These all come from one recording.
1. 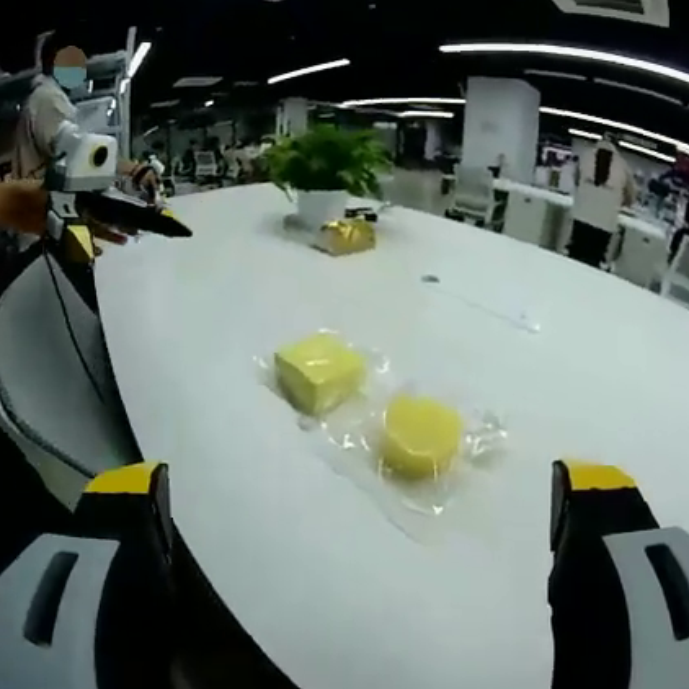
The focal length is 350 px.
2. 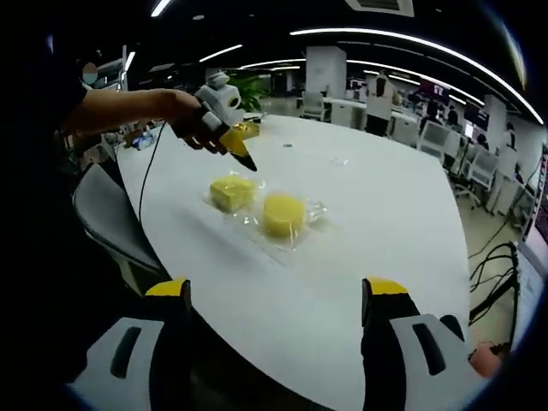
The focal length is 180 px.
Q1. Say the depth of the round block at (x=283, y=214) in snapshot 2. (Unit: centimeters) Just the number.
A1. 31.8

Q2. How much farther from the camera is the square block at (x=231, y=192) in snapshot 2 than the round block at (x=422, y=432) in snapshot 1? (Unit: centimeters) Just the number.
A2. 8.2

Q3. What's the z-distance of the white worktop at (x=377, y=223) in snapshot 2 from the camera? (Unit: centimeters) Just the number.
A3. 34.4

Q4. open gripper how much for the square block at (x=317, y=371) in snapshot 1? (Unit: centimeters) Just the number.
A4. 9.7

